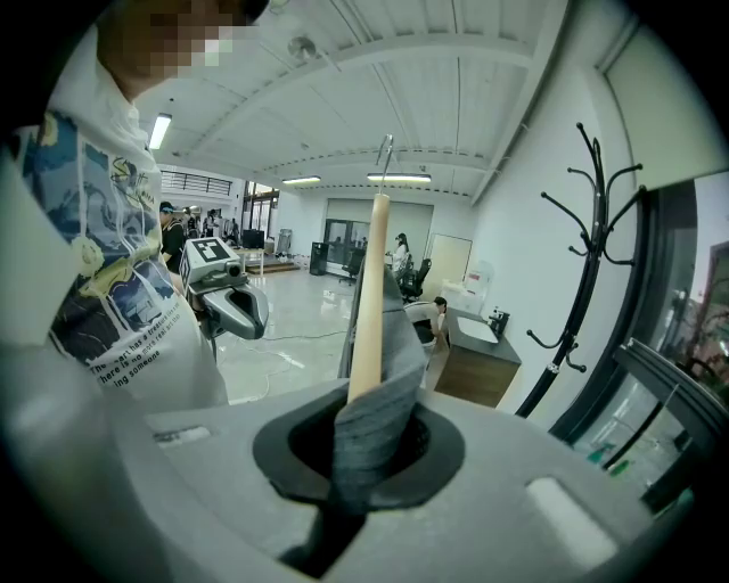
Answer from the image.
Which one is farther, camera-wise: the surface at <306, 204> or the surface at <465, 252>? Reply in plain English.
The surface at <306, 204> is more distant.

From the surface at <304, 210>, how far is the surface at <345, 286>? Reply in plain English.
3.02 m or so.

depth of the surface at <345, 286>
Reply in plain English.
I'd say 4.44 m.

